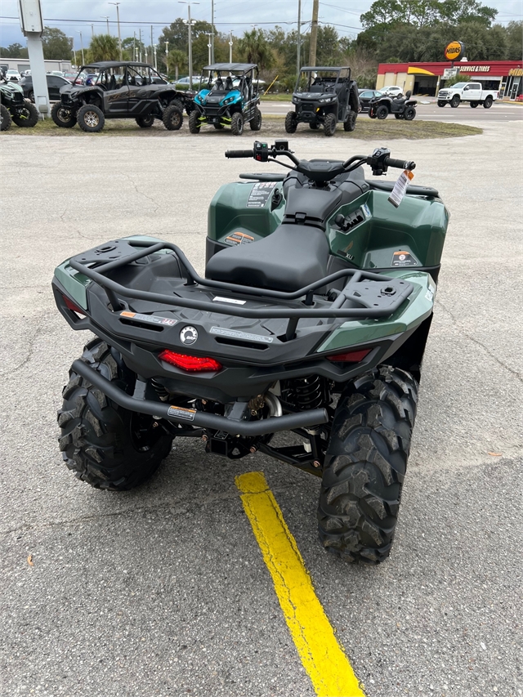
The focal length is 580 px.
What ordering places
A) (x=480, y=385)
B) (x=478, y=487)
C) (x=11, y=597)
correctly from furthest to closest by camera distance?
(x=480, y=385) → (x=478, y=487) → (x=11, y=597)

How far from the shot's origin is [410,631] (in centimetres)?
211

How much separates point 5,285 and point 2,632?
3.98 metres

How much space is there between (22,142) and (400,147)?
1011cm

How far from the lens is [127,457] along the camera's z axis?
8.42 ft

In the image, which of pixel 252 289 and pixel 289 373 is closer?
pixel 289 373

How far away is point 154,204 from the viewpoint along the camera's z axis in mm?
8812

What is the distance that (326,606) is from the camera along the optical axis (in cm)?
221

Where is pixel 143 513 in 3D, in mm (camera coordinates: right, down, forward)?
(-547, 764, 2668)

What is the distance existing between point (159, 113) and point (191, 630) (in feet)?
59.5

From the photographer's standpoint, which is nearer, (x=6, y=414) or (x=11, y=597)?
(x=11, y=597)

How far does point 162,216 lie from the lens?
26.5 feet

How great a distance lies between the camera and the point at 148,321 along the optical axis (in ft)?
6.50

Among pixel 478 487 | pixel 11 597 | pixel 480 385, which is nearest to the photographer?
pixel 11 597

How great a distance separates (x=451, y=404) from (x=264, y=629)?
2.07m

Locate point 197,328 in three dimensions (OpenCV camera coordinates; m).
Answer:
(-0.21, -0.07, 1.93)

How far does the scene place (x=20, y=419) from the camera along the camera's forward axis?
335 cm

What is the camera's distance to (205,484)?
287 centimetres

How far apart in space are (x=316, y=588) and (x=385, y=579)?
0.94 ft

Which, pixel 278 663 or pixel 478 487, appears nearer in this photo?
pixel 278 663

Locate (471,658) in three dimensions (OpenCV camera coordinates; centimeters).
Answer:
(73, 108, 200)

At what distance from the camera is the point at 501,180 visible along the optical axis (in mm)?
11727

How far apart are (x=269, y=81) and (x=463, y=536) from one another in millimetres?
75000
